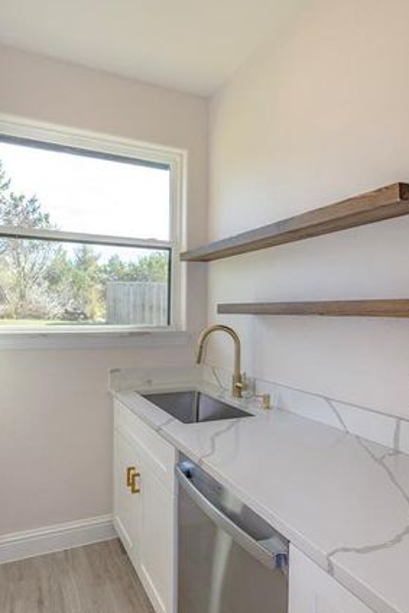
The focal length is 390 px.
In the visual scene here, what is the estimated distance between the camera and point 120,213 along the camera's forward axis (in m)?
2.26

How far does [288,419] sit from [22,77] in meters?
2.08

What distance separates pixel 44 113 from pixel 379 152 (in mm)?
1620

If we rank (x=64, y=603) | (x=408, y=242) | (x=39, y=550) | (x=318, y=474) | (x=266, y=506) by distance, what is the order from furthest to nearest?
(x=39, y=550) → (x=64, y=603) → (x=408, y=242) → (x=318, y=474) → (x=266, y=506)

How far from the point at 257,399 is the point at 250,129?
53.5 inches

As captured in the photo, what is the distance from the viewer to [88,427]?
209 centimetres

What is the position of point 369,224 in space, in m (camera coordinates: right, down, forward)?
(0.56, -0.28, 1.41)

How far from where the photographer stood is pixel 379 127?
4.52 ft

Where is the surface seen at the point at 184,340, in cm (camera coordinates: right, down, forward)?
(-13, 21, 235)

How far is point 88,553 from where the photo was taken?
1983 millimetres

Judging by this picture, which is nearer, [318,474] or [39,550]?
[318,474]

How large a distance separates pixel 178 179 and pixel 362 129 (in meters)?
1.24

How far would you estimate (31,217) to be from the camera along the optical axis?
79.5 inches

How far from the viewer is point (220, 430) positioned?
4.63ft

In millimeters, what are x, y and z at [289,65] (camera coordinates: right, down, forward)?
(370, -1060, 1793)

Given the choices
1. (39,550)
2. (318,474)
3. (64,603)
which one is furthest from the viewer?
(39,550)

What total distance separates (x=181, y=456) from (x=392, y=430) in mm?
682

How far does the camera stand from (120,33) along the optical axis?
1.87 m

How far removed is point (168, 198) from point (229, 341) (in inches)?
37.9

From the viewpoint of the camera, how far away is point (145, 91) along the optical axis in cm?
227

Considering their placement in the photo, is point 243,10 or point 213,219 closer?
point 243,10

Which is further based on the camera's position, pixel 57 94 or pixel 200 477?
pixel 57 94

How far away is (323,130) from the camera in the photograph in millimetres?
1602
